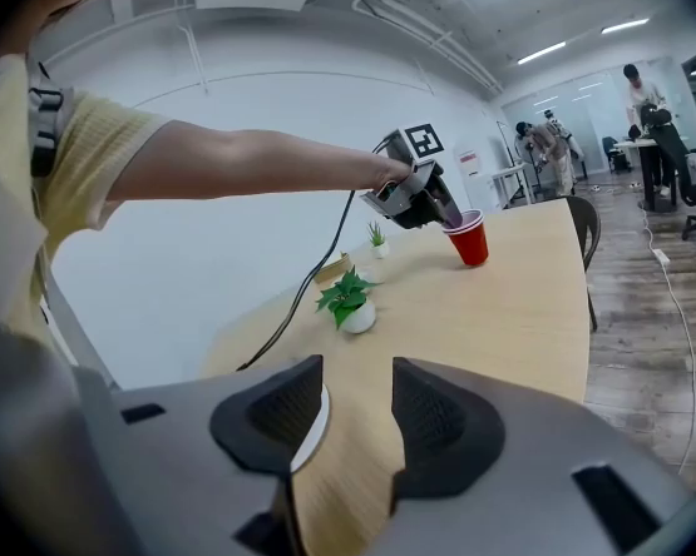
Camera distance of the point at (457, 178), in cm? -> About 189.4 cm.
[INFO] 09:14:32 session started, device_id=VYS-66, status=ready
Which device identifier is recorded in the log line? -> VYS-66
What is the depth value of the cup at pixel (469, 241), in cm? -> Approximately 28.4 cm.
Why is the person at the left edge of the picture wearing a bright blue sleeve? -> The sleeve is not bright blue; it is pale yellow.
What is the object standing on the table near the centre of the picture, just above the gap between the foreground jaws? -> It is a green leafy plant in a white pot.
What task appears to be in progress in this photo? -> Handling a red cup with a gripper
